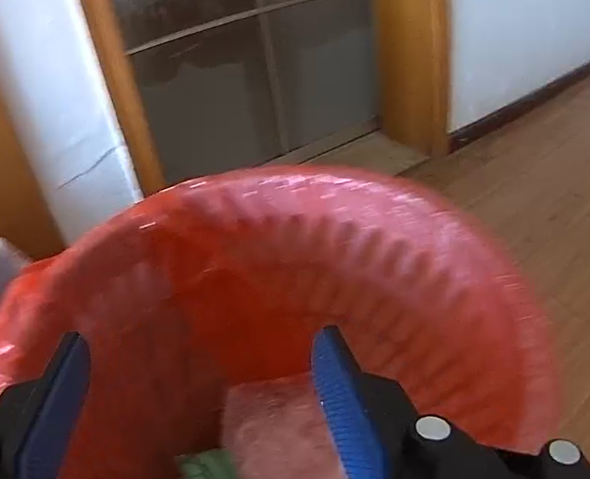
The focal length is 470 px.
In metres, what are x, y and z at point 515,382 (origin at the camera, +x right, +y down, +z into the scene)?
(0.104, 0.065, 0.195)

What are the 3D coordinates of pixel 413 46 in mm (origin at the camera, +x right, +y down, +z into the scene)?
(403, -607, 1406)

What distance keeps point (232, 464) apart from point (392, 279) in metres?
0.20

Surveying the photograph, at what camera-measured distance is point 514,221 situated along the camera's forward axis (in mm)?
1322

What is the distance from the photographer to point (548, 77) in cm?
183.0

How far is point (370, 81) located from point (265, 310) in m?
1.46

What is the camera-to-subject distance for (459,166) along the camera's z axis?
1.56 meters

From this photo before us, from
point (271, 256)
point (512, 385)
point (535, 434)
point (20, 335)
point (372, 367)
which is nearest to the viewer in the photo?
point (535, 434)

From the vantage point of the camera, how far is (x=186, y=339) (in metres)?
0.35

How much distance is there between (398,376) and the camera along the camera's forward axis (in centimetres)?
35.7

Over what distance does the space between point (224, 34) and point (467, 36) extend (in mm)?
804

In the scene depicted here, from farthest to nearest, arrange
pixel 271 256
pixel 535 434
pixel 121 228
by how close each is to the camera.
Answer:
pixel 271 256
pixel 121 228
pixel 535 434

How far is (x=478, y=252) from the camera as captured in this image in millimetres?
249

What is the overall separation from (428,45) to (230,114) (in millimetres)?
662

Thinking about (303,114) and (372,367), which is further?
(303,114)

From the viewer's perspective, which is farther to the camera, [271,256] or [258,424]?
[258,424]

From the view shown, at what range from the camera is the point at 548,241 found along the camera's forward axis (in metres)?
1.24

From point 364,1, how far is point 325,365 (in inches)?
62.99

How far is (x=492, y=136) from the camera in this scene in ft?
5.59

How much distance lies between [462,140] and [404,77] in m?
0.32

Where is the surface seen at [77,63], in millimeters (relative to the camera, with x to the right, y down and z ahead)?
(-414, -347, 808)

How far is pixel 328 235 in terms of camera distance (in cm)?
32.9

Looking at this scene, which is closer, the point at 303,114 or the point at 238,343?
the point at 238,343
